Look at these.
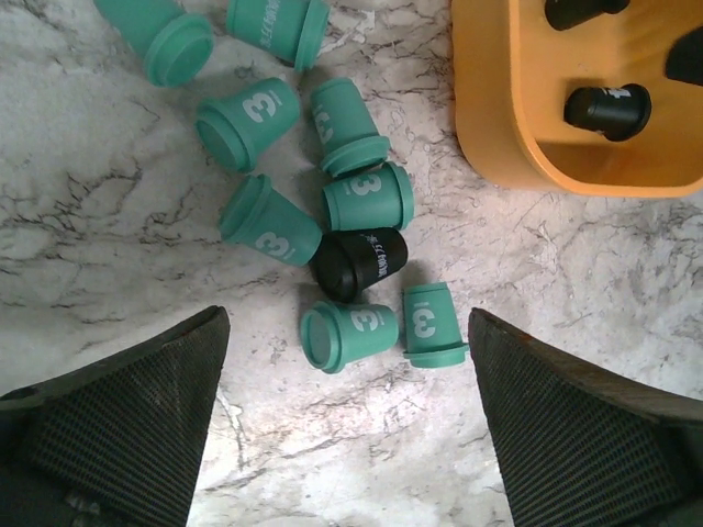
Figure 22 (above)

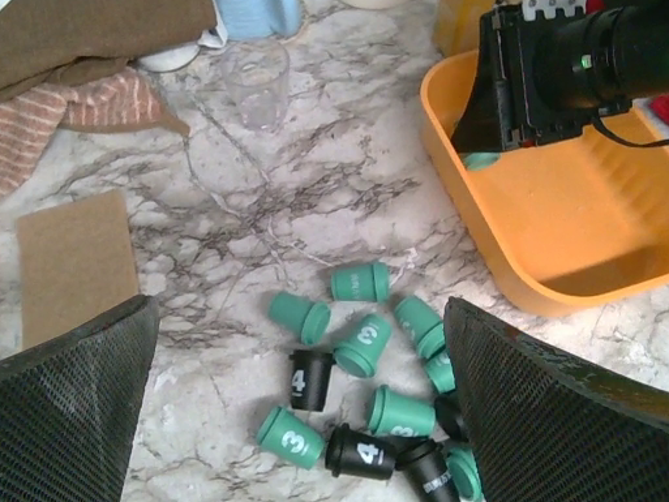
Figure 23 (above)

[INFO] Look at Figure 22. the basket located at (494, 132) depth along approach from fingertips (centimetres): 10.6
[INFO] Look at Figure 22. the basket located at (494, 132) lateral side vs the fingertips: right
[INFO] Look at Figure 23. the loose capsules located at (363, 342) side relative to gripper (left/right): right
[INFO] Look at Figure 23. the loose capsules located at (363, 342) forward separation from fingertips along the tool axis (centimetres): 10.3
